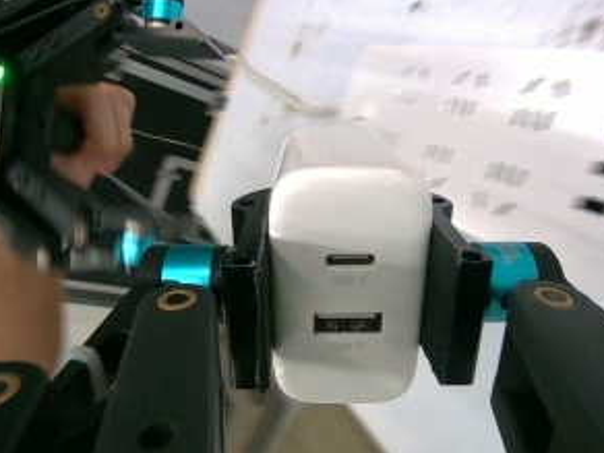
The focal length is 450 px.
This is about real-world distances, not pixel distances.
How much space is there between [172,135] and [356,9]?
4.366 ft

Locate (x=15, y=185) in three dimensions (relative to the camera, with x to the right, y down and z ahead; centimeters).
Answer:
(-12.6, -1.8, 19.5)

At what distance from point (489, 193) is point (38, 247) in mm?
196

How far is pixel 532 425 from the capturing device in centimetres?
6.8

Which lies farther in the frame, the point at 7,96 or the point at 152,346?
the point at 7,96

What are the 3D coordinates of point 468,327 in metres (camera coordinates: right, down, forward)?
(0.031, 0.019, 0.085)

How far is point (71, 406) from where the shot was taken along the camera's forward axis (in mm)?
63

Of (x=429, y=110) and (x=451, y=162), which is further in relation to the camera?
(x=429, y=110)

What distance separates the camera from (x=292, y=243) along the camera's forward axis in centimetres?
9.0

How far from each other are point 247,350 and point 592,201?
144 millimetres

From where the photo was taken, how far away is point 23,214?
0.195 m

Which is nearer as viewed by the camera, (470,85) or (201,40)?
(201,40)

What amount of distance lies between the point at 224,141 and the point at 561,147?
0.438 m

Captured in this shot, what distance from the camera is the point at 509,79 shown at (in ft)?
0.673

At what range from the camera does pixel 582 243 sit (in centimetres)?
16.4

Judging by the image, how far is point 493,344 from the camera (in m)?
0.213

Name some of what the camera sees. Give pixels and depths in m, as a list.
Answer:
- charger (342, 329): 0.096 m

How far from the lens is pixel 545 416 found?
66 millimetres
